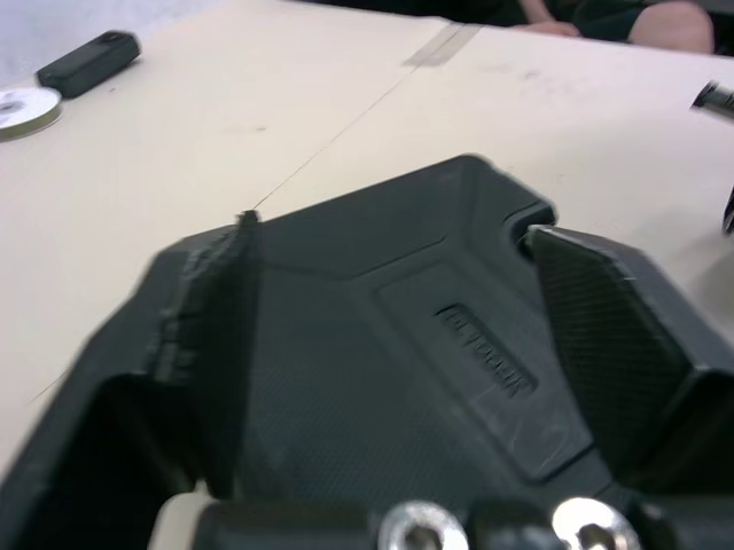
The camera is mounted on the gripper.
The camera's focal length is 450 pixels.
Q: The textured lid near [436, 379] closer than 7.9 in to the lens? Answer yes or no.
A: Yes
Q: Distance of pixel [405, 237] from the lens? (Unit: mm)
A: 192 mm
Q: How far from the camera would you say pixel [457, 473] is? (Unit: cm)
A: 12.5 cm
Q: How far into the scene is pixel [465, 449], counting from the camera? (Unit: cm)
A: 12.9 cm
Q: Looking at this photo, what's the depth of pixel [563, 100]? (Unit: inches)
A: 15.3 in
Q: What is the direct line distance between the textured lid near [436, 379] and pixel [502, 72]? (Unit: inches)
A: 15.3 in
